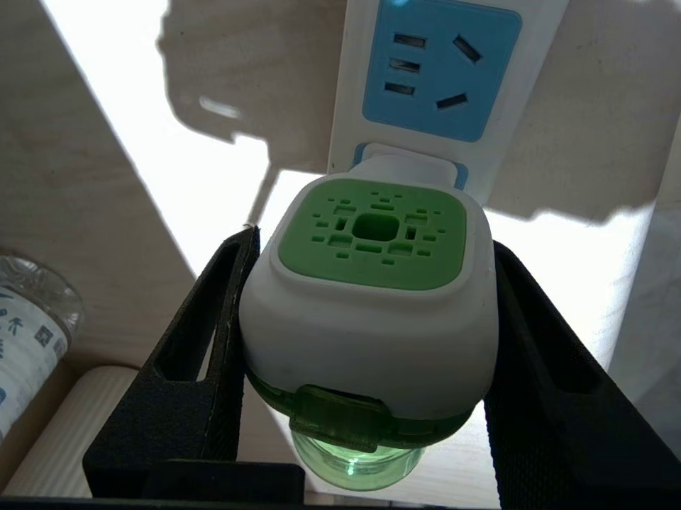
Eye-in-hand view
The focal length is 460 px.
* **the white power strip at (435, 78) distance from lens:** 4.5 in
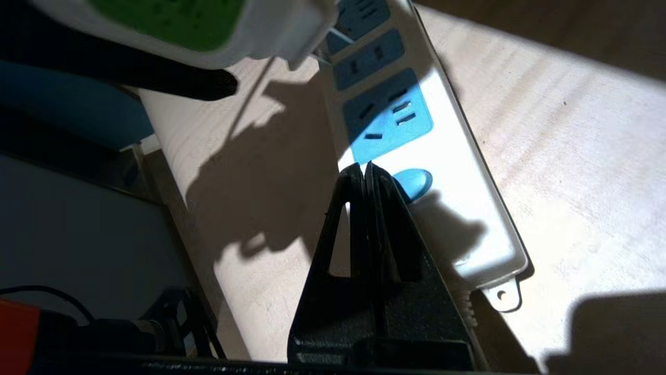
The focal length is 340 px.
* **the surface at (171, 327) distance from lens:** 15.3 in
